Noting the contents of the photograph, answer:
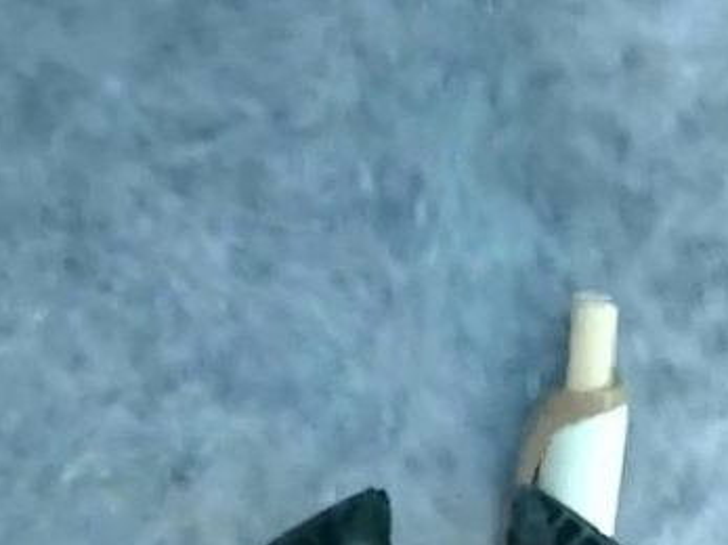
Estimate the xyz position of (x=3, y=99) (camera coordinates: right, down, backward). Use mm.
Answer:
(-45, -21, -125)

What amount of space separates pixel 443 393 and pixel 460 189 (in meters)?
0.028

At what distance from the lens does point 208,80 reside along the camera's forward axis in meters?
0.122

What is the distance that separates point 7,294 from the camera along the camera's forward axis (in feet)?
0.426

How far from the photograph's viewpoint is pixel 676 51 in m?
0.116

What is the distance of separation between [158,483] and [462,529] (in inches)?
1.68

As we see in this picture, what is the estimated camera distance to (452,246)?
12.3 cm

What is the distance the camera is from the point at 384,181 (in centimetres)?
12.3

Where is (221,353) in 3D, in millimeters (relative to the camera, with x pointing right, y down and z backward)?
(-19, 11, -129)

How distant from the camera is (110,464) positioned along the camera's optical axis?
13.3cm

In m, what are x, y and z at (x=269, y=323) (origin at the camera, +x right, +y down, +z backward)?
(-0.012, 0.007, -0.128)

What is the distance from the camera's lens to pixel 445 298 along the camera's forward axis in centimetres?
12.5

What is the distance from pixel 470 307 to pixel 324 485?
33 millimetres

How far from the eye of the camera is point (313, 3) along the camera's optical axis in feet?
0.393

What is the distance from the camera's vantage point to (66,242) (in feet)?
0.419

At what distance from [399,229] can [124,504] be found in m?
0.055

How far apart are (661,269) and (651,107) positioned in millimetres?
21

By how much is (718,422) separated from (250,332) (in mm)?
65
